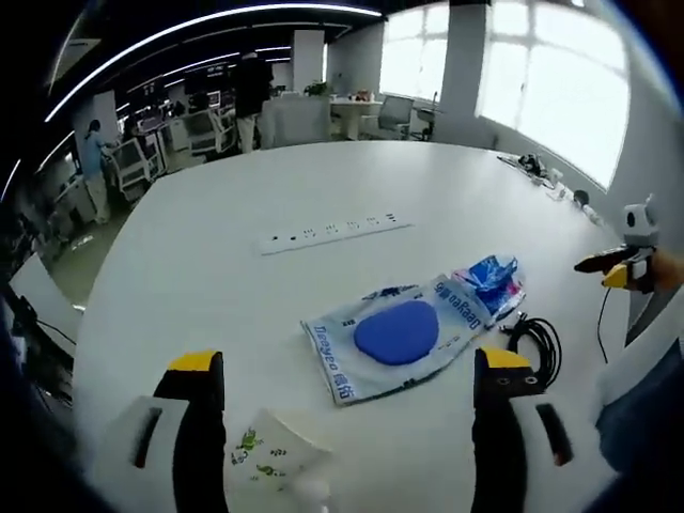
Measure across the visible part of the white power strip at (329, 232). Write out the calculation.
Actual size ≈ 28.2 cm
Endpoints: (258, 245), (404, 220)
Size in pixels = √((404 - 258)² + (245 - 220)²) = 148 px
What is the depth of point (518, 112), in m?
1.486
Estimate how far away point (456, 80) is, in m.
1.943
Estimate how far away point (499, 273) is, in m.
0.319
